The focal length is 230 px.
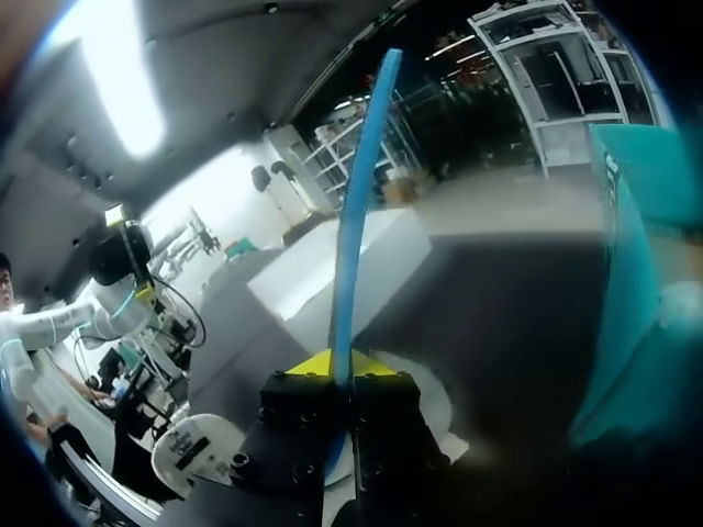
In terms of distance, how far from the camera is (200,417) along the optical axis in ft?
0.357

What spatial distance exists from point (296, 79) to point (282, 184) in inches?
88.37

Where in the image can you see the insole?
(357, 220)

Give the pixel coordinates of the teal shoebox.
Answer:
[643,298]

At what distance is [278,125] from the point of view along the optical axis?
14.708ft

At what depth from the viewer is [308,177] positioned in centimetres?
486.7

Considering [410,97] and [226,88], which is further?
[410,97]

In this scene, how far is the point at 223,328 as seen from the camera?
760 millimetres

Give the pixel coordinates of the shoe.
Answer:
(203, 450)

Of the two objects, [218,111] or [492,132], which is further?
[218,111]

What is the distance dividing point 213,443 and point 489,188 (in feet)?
9.338

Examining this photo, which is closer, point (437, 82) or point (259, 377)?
point (259, 377)

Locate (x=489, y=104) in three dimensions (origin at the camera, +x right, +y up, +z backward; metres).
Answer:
(2.319, 2.559, -2.497)

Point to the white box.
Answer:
(382, 264)

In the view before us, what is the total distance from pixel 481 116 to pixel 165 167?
5.880 m

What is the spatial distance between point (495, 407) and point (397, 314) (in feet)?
0.672

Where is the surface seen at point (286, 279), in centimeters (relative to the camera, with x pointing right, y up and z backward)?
(-16.3, -4.1, -63.7)

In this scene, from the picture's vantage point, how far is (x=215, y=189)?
154.16 inches

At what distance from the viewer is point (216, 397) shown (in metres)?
0.394

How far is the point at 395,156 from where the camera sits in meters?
3.044

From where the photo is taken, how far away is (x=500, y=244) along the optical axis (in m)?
0.311
